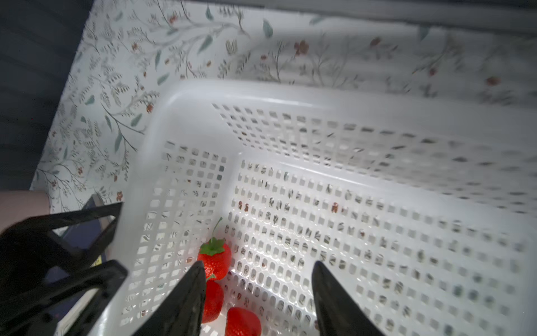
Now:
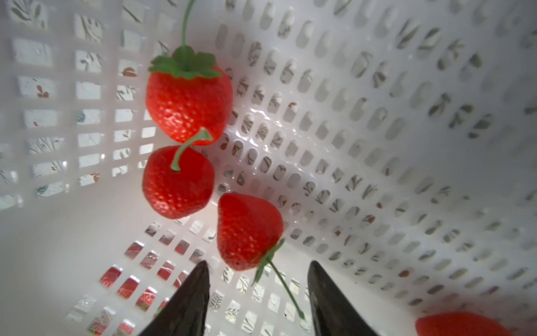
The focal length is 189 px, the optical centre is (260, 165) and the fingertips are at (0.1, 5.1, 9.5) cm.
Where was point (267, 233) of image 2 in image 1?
[251, 334]
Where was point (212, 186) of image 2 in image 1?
[222, 303]
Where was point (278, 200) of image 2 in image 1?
[259, 310]
